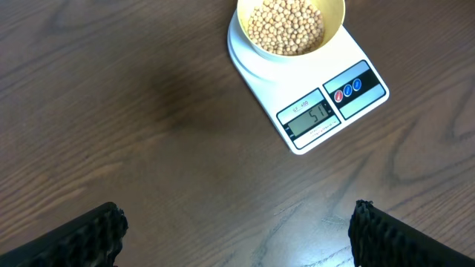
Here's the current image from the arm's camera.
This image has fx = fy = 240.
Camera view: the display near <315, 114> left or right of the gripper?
right

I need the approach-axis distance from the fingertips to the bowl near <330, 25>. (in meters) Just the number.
0.246

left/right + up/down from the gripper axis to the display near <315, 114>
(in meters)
0.099 right, 0.042 down

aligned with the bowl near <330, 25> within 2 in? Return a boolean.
False

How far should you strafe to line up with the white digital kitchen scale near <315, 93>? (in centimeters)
9.9 right

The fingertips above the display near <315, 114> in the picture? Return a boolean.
False

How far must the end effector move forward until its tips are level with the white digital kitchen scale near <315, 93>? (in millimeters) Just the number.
233

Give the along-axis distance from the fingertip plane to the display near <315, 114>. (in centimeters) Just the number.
22.0

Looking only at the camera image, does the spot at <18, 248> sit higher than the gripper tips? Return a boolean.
False

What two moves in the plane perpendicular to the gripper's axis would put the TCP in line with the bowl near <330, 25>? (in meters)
0.110 right, 0.062 up

